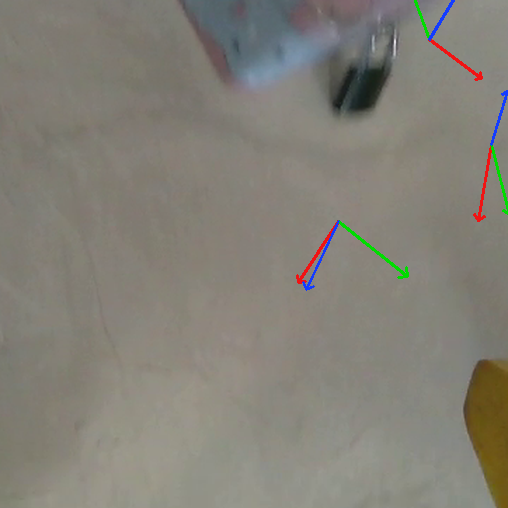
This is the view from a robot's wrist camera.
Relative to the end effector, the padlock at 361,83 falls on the right.
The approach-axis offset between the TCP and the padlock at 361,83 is 9.1 inches.
